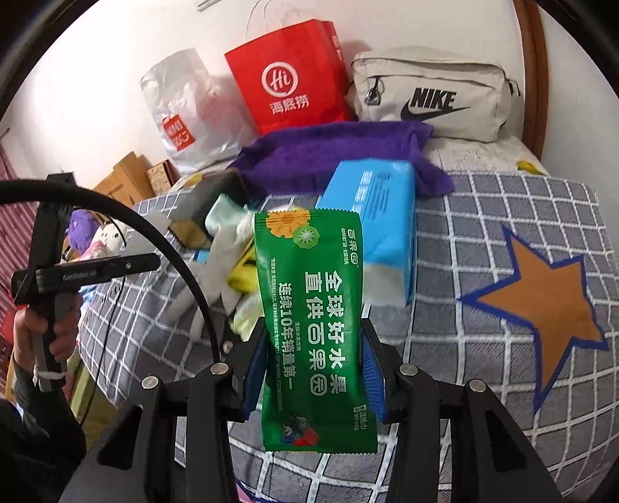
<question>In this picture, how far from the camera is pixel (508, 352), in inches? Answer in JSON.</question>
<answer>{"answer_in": 5.0}</answer>
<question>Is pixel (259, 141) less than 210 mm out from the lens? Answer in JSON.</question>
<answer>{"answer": false}</answer>
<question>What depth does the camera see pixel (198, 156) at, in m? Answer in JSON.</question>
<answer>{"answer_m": 0.513}</answer>
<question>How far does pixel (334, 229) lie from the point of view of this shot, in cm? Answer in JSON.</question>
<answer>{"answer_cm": 11.2}</answer>
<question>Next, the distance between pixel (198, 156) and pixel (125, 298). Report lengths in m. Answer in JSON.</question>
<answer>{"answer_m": 0.393}</answer>
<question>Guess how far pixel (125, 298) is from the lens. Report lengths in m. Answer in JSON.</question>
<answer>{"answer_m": 0.303}</answer>
